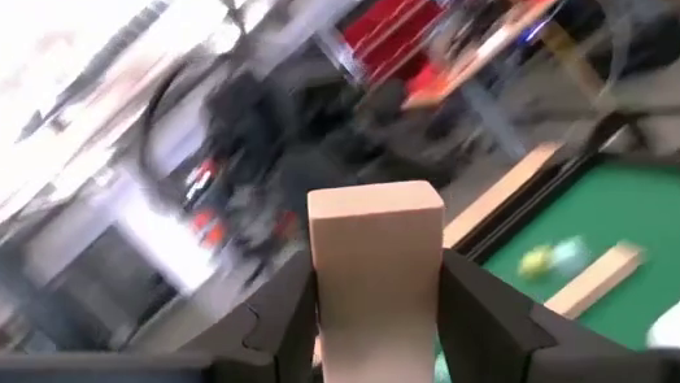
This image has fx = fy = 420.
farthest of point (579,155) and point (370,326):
point (579,155)
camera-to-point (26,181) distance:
384 centimetres
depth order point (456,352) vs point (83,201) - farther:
point (83,201)
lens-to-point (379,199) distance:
9 centimetres
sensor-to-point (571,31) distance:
356 centimetres
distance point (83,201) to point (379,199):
499 centimetres
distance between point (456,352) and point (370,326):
2 centimetres
